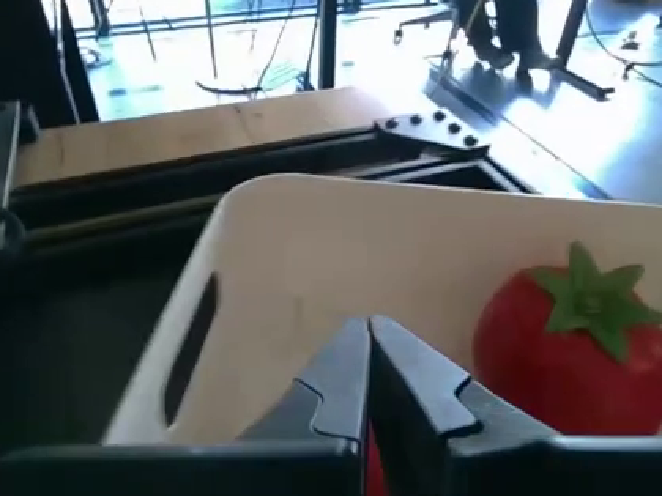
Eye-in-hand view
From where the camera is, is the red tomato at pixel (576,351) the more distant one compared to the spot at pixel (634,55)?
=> no
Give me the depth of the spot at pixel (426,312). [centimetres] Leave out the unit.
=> 21.7
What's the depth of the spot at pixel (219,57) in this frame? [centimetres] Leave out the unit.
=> 272.3
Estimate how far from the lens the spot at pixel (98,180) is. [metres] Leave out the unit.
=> 0.304
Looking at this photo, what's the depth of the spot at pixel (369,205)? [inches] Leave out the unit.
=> 8.0
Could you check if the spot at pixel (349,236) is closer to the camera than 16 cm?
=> no
